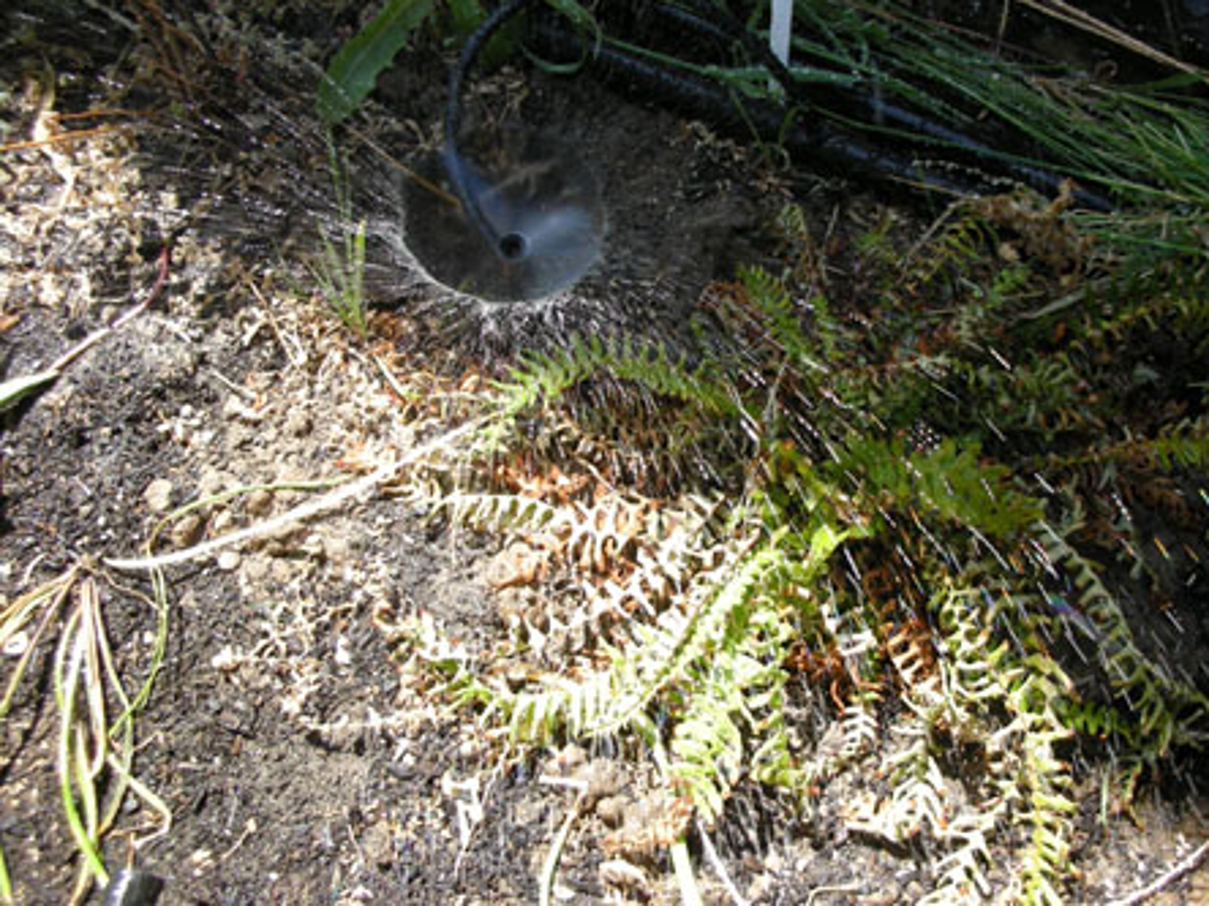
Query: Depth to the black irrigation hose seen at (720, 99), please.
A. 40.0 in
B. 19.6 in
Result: B. 19.6 in
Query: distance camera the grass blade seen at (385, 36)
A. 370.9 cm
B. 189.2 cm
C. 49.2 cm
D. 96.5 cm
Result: C. 49.2 cm
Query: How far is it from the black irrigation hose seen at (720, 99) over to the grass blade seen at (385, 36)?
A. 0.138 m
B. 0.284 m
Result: A. 0.138 m
